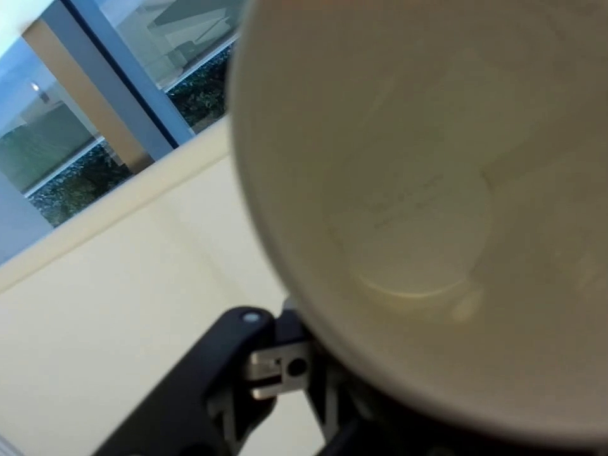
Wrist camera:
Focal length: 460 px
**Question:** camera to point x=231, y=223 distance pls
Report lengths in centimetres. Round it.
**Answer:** 65 centimetres

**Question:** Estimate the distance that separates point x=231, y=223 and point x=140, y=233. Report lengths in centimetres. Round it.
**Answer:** 15 centimetres

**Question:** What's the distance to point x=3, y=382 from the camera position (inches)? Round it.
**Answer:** 40 inches

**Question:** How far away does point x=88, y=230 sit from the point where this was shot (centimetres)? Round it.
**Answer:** 74 centimetres

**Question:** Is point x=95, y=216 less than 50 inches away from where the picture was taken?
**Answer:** Yes

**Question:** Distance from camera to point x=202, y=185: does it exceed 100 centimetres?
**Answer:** No

